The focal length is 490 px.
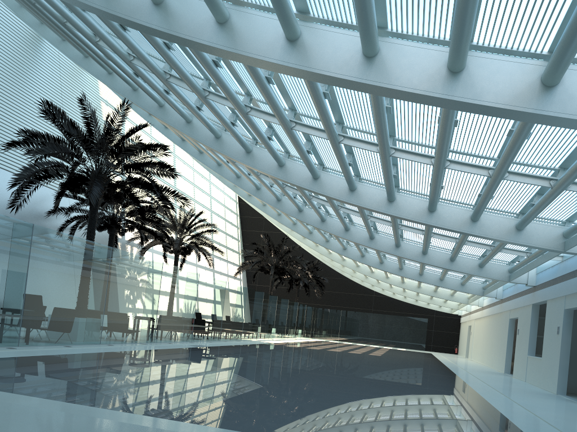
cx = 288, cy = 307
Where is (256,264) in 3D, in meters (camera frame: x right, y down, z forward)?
(-2.08, -2.74, 31.53)

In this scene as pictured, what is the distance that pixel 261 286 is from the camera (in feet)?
146

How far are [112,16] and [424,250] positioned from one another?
12.2 metres

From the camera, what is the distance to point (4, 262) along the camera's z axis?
9.86m

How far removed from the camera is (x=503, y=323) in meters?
21.4

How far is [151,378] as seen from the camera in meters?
8.15

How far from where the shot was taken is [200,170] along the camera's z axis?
123ft

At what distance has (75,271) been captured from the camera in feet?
39.2

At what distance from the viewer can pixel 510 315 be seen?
20.0 metres

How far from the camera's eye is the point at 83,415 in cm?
484

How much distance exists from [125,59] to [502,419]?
32.2ft

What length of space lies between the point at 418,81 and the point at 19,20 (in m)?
21.4

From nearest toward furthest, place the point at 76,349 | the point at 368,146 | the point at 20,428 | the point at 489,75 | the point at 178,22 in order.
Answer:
the point at 20,428
the point at 489,75
the point at 178,22
the point at 368,146
the point at 76,349

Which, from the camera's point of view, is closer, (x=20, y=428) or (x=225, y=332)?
(x=20, y=428)

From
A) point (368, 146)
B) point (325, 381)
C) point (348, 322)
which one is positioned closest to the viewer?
point (368, 146)

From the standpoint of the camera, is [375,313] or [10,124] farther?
[375,313]

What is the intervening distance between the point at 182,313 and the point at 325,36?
13.2 m

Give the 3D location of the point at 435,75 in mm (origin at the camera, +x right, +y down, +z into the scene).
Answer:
(1601, -2537, 5358)

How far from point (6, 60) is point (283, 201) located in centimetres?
1220

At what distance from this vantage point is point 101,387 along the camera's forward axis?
678cm

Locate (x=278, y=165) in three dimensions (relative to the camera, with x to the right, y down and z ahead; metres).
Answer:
(-0.25, -3.53, 12.23)

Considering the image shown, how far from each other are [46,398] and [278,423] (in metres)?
2.69

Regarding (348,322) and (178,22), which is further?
(348,322)
